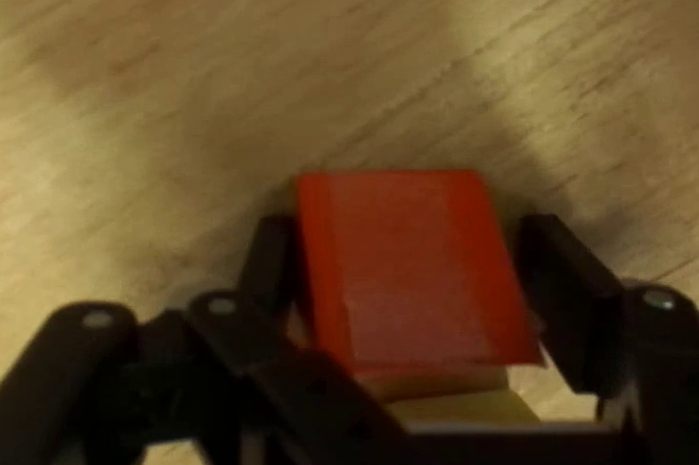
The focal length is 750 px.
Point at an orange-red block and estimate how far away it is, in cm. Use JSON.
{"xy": [417, 316], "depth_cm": 13.6}
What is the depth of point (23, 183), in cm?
15.3
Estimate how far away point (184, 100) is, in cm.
14.9
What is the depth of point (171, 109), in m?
0.150
